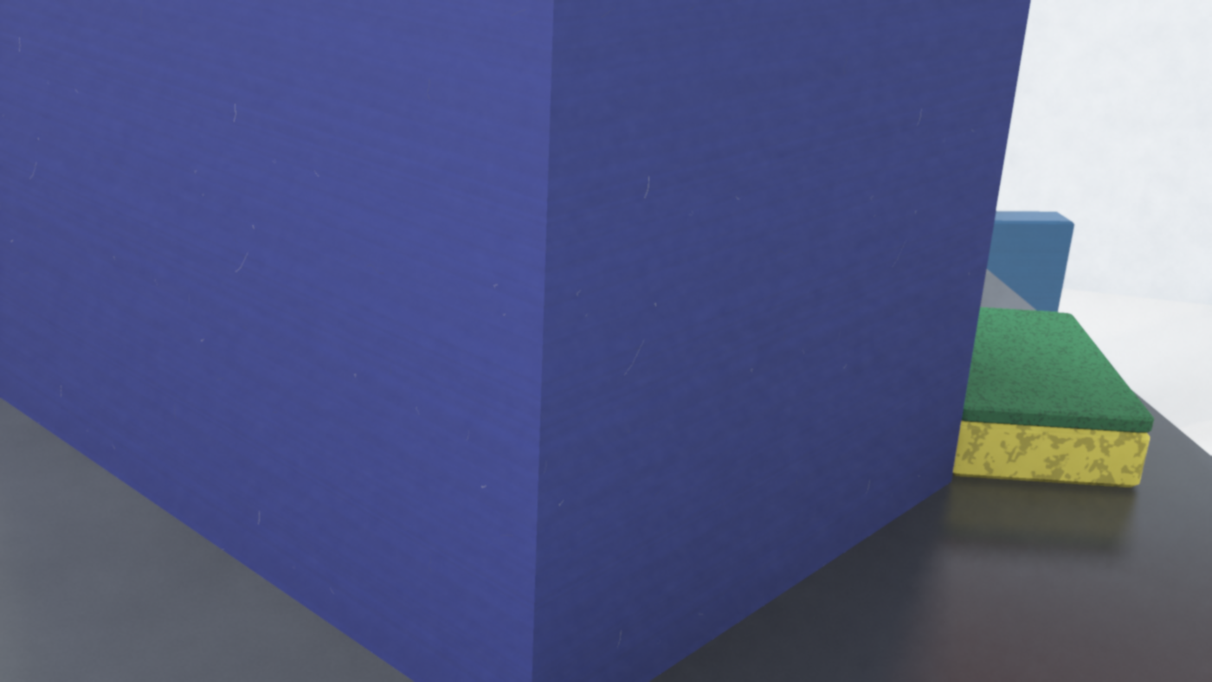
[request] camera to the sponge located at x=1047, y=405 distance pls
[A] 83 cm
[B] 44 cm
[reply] [B]
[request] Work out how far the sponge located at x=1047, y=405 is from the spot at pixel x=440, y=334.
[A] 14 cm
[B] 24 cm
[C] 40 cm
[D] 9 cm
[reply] [B]
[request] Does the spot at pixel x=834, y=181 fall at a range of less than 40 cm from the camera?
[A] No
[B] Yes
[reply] [B]
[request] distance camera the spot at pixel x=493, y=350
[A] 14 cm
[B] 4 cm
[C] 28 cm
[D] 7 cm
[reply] [C]
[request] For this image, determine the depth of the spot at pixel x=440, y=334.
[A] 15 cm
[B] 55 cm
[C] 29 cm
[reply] [C]
